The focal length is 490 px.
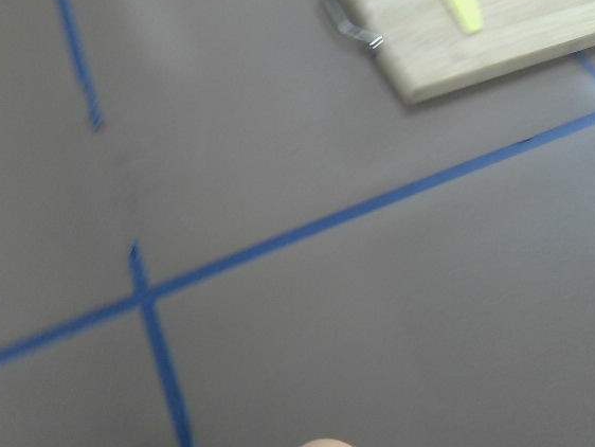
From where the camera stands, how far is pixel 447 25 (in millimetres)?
419

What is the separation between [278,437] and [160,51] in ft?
1.094

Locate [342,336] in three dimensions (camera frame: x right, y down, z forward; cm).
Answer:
(3.0, 7.5, 32.7)

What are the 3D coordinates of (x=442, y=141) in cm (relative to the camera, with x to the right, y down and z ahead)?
(11.5, -6.5, 39.3)

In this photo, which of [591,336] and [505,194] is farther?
[505,194]

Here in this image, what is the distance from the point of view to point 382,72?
42.6 centimetres

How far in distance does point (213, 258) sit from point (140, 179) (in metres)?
0.089

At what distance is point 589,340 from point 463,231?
109 millimetres

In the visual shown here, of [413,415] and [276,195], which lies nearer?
[413,415]

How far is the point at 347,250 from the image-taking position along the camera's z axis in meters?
0.355

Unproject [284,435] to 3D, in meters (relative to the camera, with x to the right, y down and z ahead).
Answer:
(-0.008, 0.130, 0.299)

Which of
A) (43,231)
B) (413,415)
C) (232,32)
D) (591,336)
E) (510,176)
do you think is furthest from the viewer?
(232,32)

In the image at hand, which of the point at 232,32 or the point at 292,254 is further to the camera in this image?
the point at 232,32

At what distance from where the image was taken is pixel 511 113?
1.331 feet

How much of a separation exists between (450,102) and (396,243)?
0.450 ft

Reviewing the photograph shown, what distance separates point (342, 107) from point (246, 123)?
0.265 ft

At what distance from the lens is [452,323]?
332mm

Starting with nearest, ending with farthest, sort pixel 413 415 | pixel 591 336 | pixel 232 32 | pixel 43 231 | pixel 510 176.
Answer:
pixel 413 415 < pixel 591 336 < pixel 43 231 < pixel 510 176 < pixel 232 32

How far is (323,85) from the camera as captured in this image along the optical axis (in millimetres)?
421

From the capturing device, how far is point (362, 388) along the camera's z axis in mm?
312

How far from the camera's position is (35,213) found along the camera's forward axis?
363 millimetres

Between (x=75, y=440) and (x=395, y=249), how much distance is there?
0.241 meters

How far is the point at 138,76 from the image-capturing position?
422 millimetres
